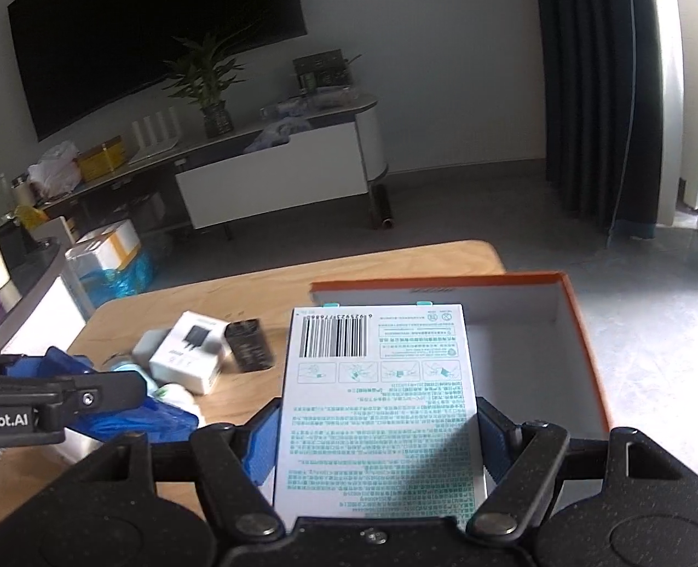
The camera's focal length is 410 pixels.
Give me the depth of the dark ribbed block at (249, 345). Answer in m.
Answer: 0.35 m
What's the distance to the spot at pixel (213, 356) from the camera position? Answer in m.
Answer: 0.36 m
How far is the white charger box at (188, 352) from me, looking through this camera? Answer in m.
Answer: 0.36 m
